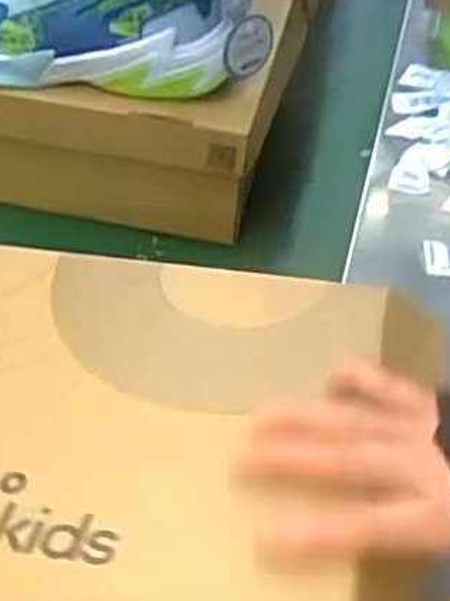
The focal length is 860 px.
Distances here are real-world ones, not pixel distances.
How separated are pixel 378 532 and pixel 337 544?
0.65 inches

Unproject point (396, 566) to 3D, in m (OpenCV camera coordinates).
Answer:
(0.063, 0.098, 0.328)

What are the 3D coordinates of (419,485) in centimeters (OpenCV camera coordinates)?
(7.5, 7.2, 34.4)

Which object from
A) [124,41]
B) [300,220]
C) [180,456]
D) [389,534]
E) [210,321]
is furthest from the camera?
[300,220]

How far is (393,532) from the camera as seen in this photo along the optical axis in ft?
1.097

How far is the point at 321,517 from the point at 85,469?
10.8 cm

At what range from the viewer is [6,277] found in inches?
19.53

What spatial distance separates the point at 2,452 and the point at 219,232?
1.197 ft

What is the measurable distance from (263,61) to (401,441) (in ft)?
1.348

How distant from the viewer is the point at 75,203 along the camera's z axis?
2.407 feet

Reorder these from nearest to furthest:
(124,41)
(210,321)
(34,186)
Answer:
(210,321) < (124,41) < (34,186)

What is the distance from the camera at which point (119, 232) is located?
2.439ft

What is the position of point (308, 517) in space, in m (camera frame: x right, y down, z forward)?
(0.033, 0.086, 0.349)

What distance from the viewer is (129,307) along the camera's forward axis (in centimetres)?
47.5

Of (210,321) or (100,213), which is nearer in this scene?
(210,321)

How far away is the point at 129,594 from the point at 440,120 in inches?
24.95

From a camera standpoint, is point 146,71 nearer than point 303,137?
Yes

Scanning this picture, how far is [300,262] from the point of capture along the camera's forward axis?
785mm

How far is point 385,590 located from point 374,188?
0.493m

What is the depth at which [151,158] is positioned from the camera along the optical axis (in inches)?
26.79

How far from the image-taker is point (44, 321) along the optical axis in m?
0.464

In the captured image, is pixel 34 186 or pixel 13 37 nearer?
pixel 13 37

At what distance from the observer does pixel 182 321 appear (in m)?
0.465
